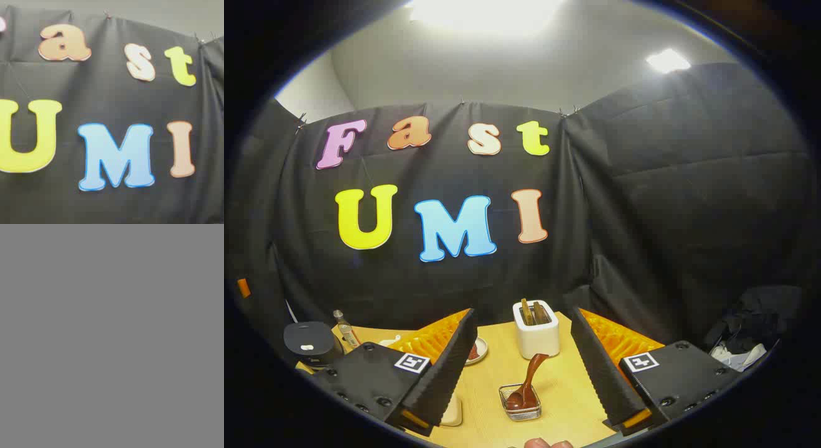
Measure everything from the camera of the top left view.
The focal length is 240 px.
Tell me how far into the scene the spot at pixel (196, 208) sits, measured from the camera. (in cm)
114.8 cm
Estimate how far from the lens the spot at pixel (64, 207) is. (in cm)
86.3 cm
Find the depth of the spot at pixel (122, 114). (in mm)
1096 mm
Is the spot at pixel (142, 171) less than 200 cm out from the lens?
yep
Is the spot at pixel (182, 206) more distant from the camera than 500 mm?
yep
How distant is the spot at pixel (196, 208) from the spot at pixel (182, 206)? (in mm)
104 mm
